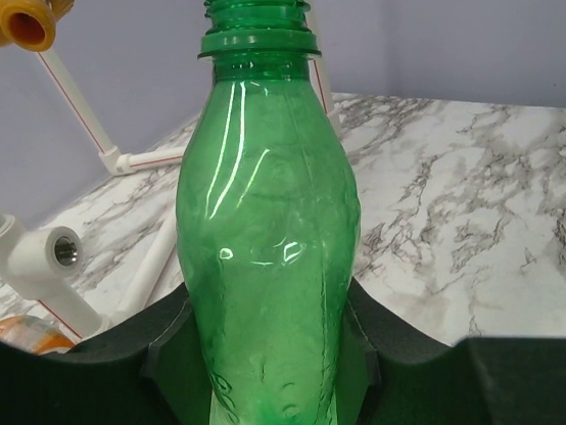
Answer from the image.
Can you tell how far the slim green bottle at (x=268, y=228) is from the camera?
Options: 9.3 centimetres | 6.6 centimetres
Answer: 9.3 centimetres
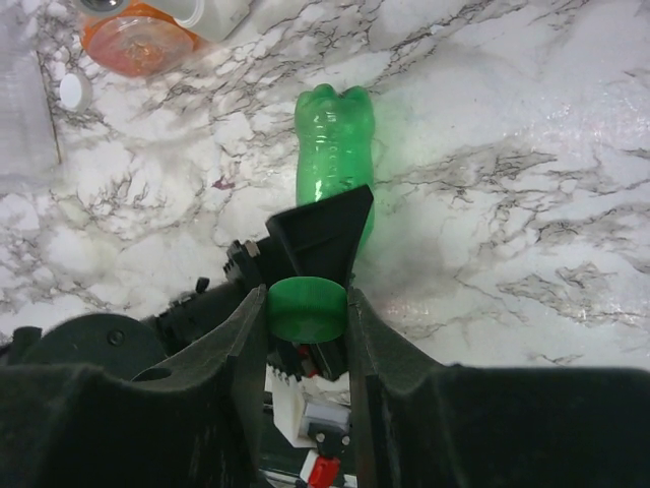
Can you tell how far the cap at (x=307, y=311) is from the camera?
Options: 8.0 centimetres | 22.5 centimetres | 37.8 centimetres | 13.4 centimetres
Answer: 13.4 centimetres
